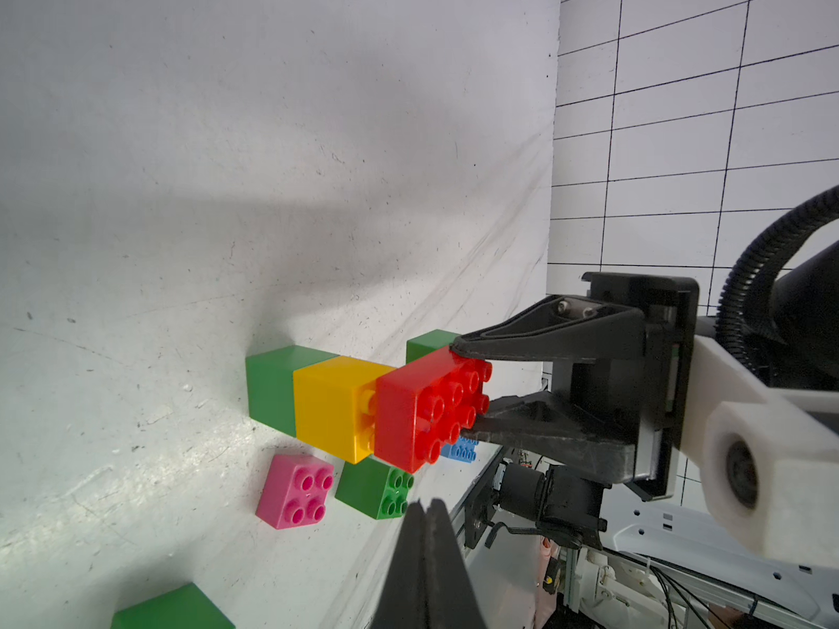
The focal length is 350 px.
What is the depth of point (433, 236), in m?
0.330
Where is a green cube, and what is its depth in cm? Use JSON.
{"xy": [270, 367], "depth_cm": 17.4}
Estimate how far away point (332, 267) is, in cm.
22.8
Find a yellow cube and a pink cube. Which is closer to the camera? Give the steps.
Yellow cube: at (336, 384), depth ≈ 14.8 cm
Pink cube: at (301, 476), depth ≈ 19.4 cm
Compare the depths: 14.8 < 19.4
Answer: yellow cube
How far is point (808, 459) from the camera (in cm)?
8.9
